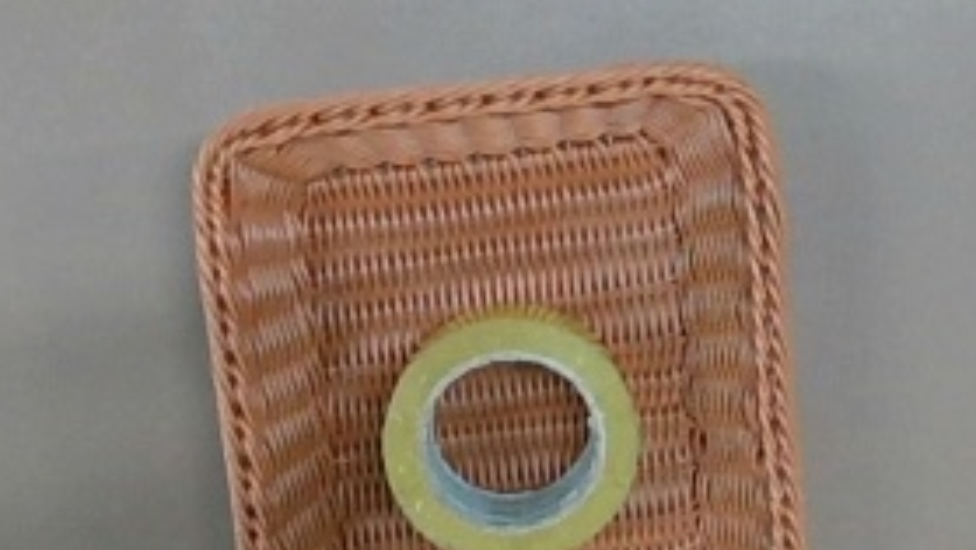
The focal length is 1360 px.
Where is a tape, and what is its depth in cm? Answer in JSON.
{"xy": [484, 523], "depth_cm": 61.0}
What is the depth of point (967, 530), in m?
0.647
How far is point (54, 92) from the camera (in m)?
0.615
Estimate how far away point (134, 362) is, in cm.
63.0
